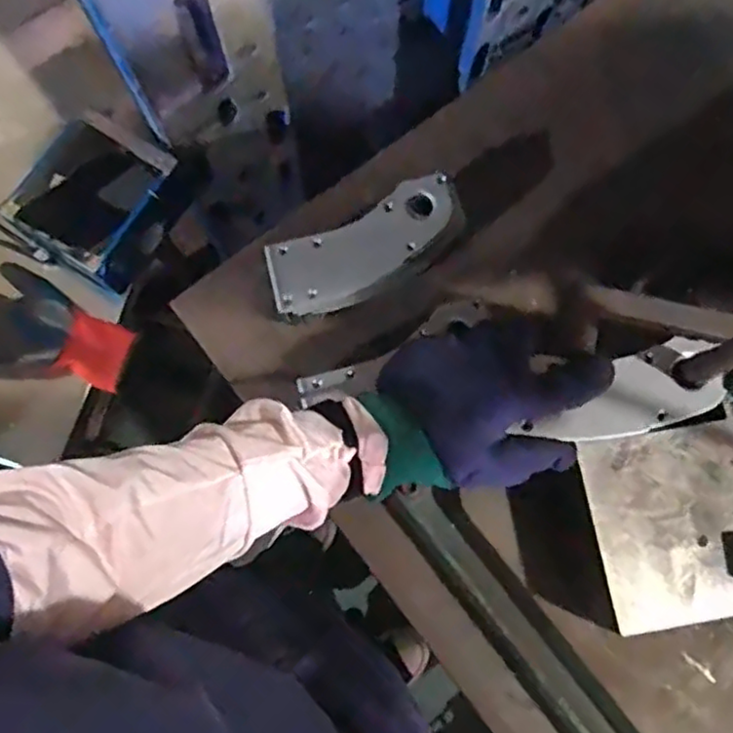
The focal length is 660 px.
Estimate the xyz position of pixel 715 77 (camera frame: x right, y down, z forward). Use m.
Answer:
(0.352, -0.291, 0.669)

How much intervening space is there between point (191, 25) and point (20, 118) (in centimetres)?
31.2

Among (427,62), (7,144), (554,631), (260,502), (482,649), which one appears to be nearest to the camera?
(260,502)

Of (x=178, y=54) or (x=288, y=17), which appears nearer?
(x=178, y=54)

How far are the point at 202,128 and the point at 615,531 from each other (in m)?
0.55

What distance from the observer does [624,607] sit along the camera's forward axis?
1.441 feet

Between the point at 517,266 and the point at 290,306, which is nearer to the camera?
the point at 290,306

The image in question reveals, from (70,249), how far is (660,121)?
0.60m

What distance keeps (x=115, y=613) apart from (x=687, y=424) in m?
0.39

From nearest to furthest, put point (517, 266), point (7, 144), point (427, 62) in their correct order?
point (517, 266) → point (7, 144) → point (427, 62)

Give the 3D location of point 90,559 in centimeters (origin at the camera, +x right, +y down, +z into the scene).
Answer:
(-13.3, 9.2, 31.9)

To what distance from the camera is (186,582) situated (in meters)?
0.38

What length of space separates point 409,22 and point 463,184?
44.4cm

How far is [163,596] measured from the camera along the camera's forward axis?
37.2 cm

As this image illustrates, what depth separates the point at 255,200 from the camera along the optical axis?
2.884 ft

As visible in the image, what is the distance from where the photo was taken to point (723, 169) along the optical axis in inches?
25.45

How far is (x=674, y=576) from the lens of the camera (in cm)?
44.3

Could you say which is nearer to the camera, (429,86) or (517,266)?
(517,266)

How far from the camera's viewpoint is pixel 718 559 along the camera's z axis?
1.460 ft

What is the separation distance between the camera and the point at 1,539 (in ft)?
0.94

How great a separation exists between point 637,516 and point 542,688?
0.19m

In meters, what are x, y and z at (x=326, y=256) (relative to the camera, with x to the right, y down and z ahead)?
(-0.035, -0.095, 0.576)

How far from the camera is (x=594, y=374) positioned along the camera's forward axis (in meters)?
0.46
